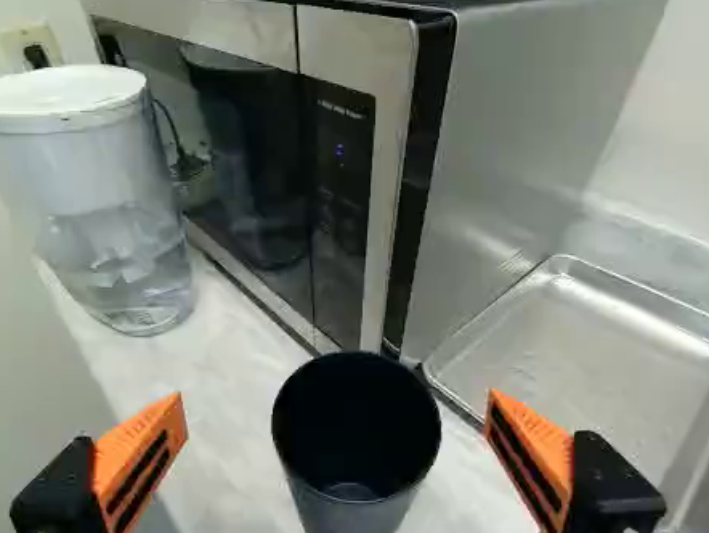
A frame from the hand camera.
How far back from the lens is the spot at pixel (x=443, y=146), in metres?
0.235 metres from the camera.
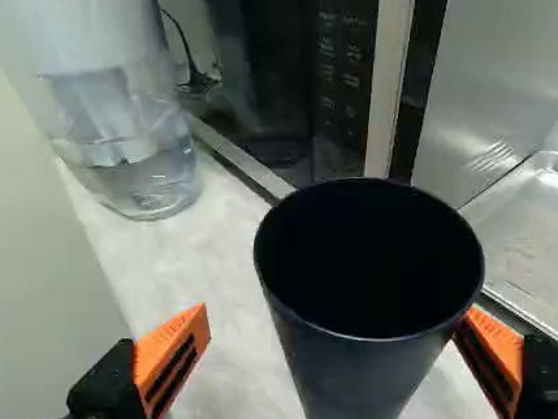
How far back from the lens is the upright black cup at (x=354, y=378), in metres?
0.105 metres from the camera.
